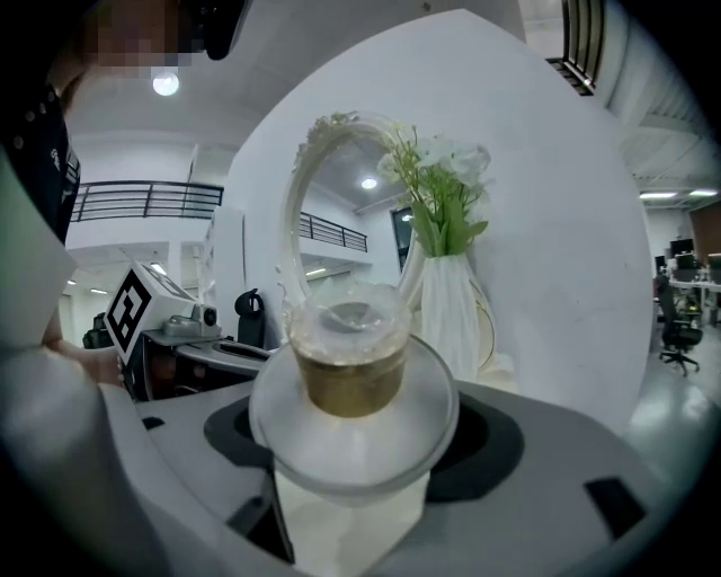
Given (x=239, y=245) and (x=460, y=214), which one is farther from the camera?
(x=239, y=245)

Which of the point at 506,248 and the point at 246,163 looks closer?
the point at 506,248

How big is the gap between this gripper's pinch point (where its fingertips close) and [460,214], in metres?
0.18

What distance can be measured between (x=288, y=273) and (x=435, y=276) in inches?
20.03

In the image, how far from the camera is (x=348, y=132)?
1.247ft

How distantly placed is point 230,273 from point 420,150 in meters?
1.49

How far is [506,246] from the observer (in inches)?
9.45

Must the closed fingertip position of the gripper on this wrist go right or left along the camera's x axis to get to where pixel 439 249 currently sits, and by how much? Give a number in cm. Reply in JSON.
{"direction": "right", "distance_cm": 10.2}

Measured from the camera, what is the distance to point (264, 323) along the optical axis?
79.2 cm

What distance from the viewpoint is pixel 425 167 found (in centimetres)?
13.5

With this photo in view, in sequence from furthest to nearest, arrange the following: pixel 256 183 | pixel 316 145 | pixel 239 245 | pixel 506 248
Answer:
pixel 239 245, pixel 256 183, pixel 316 145, pixel 506 248

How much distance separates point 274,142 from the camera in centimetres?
85.5

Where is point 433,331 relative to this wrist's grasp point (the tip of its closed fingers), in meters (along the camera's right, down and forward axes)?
(0.094, -0.004, 0.084)

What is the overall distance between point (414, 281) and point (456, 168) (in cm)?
19.9

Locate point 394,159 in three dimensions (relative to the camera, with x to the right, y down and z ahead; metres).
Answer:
(0.037, -0.140, 0.153)

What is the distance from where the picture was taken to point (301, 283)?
564mm

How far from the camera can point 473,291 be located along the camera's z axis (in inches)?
9.53

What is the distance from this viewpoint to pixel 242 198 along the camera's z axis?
129.6 cm

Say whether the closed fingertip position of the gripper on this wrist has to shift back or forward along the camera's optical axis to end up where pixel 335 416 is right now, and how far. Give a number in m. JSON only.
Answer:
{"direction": "back", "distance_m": 0.036}

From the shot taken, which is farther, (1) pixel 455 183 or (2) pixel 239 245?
(2) pixel 239 245

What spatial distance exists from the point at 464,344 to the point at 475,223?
13.4 cm

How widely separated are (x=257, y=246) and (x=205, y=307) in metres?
1.05

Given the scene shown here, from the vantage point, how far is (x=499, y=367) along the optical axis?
0.719ft

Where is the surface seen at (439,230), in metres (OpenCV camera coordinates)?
(0.091, -0.068, 0.176)

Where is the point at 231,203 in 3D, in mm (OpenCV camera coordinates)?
(-1596, -1090, 1686)

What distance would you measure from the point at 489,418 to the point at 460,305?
144mm

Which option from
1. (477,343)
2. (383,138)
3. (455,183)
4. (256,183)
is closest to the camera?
(455,183)
